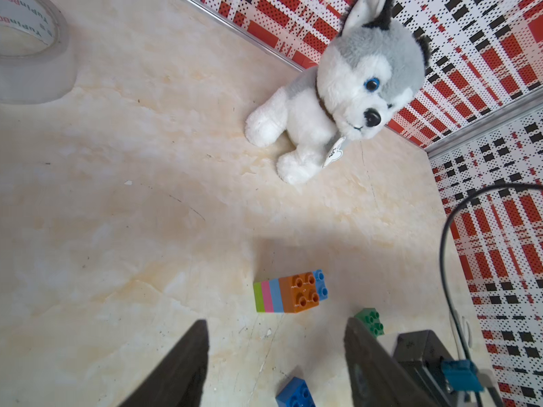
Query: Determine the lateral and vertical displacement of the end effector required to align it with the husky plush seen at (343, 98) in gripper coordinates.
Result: right by 2.9 inches, then up by 2.7 inches
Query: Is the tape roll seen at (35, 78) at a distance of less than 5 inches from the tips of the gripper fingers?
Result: no
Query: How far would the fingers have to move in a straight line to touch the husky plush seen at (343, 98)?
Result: roughly 9.2 inches
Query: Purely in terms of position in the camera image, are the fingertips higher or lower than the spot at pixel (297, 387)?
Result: higher
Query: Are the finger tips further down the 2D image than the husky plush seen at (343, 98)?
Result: yes
